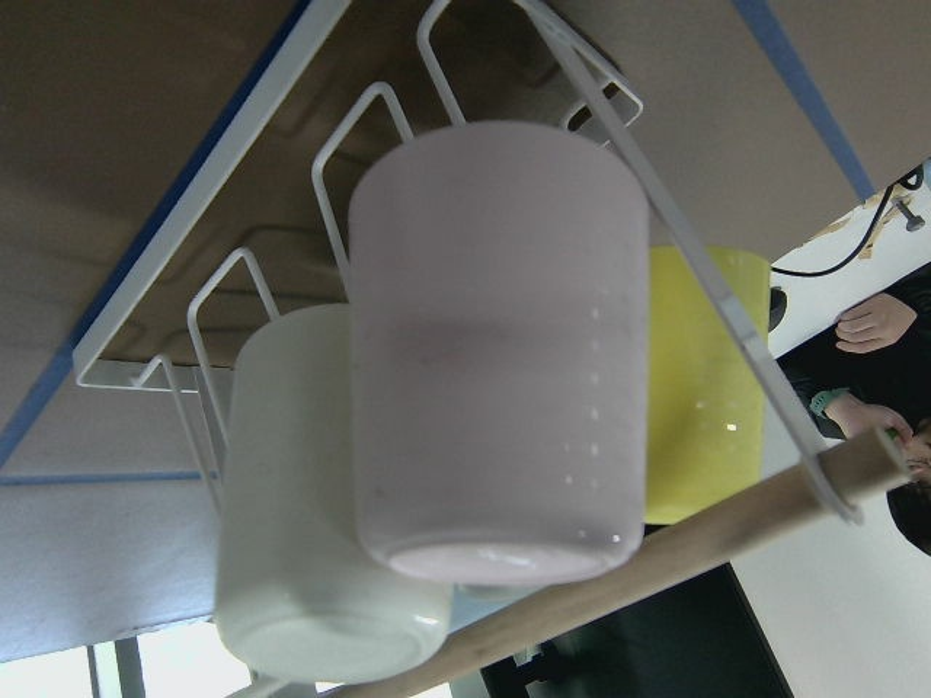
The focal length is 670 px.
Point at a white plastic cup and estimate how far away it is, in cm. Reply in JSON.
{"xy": [499, 231], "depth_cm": 12.7}
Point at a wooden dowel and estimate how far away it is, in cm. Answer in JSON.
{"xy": [864, 466], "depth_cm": 14.5}
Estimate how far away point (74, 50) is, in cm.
18.0
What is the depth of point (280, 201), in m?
0.253
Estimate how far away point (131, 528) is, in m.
0.475
